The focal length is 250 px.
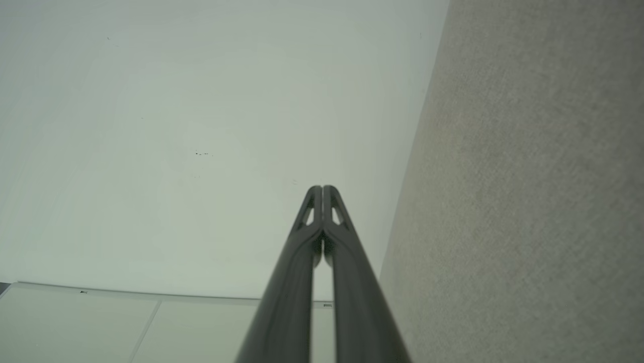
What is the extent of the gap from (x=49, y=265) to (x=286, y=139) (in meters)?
1.157

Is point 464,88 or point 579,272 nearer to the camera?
point 579,272

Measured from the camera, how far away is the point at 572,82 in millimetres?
130

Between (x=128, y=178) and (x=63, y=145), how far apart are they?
0.184 meters

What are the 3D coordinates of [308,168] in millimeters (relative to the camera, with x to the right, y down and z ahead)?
(-32, -29, 680)

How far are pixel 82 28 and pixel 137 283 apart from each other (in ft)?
3.163

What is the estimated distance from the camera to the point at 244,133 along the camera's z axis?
0.628 metres

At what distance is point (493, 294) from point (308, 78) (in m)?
0.500

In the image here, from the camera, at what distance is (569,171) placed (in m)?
0.133

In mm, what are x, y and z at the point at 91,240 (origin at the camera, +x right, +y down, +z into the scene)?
(-843, 228, 874)

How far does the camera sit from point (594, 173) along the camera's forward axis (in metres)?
0.119

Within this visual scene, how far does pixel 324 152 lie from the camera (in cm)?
64.8

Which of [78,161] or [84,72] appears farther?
[78,161]

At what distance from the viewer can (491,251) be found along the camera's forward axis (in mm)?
194

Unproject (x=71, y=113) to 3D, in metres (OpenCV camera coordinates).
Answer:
(-0.639, -0.167, 0.605)

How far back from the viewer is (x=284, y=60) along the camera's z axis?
52.6 cm

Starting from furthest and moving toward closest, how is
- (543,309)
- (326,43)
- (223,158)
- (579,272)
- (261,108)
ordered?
(223,158) > (261,108) > (326,43) > (543,309) > (579,272)

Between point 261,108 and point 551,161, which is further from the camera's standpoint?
point 261,108

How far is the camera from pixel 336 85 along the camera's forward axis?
551mm

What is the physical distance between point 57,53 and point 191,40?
33.3 cm

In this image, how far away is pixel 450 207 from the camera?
256mm

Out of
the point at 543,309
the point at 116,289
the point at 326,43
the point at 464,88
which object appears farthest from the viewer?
the point at 116,289

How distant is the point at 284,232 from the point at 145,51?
607 mm
